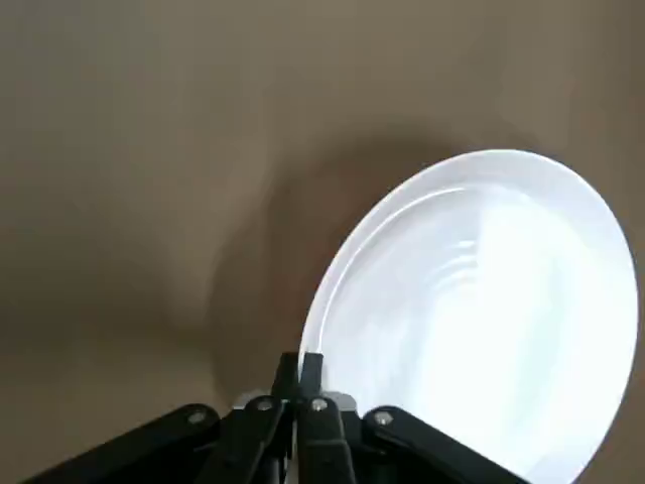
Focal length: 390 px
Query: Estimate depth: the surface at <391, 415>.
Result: That's 10.2 cm.
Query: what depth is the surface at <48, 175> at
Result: 14.3 cm from the camera.
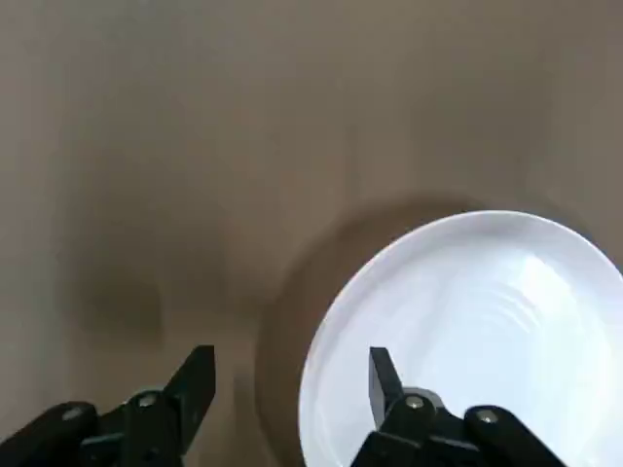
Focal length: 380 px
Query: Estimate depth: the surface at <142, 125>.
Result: That's 16.6 cm.
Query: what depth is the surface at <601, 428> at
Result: 20.0 cm from the camera.
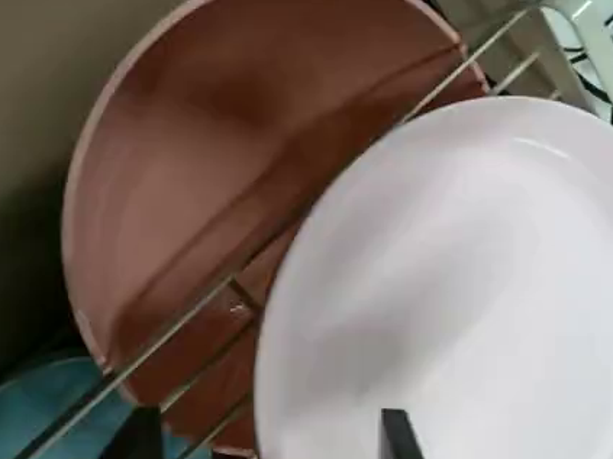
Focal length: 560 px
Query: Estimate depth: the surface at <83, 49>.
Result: That's 31.1 cm.
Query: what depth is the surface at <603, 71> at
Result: 20.5 cm from the camera.
